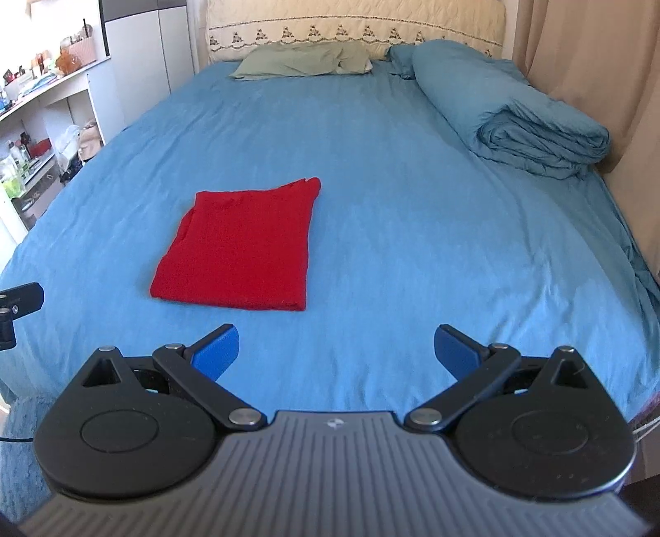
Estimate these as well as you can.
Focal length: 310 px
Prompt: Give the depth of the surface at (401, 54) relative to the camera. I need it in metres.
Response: ~1.325 metres

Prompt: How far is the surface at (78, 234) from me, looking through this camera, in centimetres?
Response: ~51.8 centimetres

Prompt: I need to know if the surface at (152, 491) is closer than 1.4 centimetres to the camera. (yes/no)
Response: No

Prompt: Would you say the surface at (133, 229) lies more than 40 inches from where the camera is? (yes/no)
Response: No

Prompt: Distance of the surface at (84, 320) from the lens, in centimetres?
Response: ~37.3 centimetres

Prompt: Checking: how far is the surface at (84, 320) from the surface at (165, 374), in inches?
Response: ~18.6 inches

